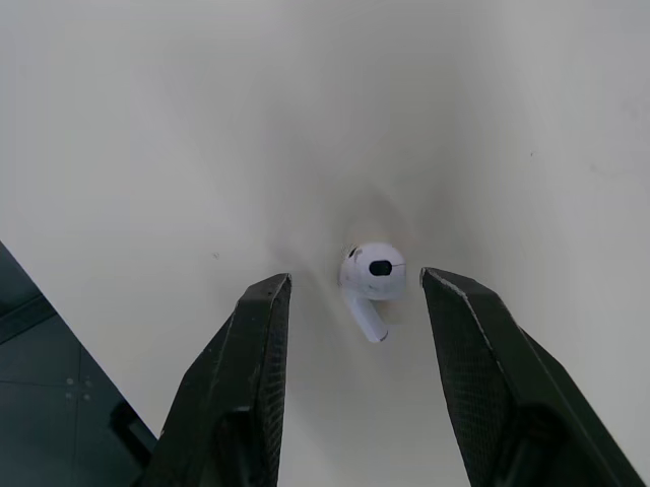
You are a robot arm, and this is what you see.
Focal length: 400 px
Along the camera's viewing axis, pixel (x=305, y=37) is 3.8 in out.
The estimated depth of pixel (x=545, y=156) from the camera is 4.3 in.
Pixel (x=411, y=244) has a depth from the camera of 4.3 in.
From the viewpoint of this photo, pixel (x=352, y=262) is 4.2 in away.
